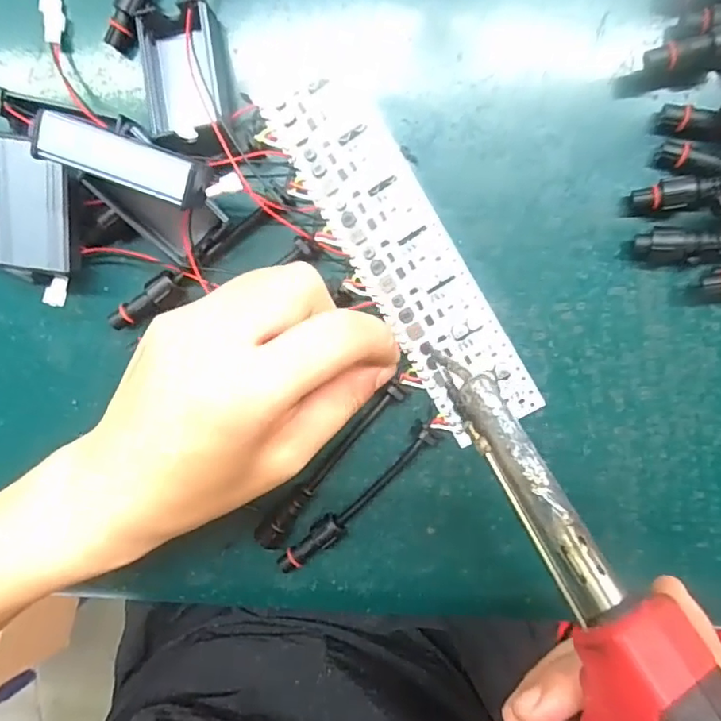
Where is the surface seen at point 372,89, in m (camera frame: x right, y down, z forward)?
(0.005, -0.112, 0.230)

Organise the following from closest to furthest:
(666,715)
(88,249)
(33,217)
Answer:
(666,715) → (33,217) → (88,249)

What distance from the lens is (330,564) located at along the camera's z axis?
261 mm

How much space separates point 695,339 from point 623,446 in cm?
5.4

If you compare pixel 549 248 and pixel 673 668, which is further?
pixel 549 248

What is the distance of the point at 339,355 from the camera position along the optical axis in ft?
0.608

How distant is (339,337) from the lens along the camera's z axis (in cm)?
18.5

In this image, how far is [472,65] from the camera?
0.228 m

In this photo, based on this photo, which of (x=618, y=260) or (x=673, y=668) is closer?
(x=673, y=668)

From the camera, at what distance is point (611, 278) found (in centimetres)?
23.6

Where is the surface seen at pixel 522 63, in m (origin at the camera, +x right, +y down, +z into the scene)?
(0.066, -0.120, 0.225)

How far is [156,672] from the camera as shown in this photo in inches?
14.10

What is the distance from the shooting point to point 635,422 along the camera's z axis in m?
0.243

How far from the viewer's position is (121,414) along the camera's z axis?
7.97 inches

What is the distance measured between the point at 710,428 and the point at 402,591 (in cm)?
15.5

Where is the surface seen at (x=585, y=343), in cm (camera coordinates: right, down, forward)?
(9.7, -0.7, 24.1)

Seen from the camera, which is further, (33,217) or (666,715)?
(33,217)

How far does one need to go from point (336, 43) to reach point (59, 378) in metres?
0.195

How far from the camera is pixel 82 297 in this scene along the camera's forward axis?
0.251m

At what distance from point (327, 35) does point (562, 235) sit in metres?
0.127

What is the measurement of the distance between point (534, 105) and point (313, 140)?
92 millimetres

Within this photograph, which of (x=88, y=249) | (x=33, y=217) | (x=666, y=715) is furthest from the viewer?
(x=88, y=249)

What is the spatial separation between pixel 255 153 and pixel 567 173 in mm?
129
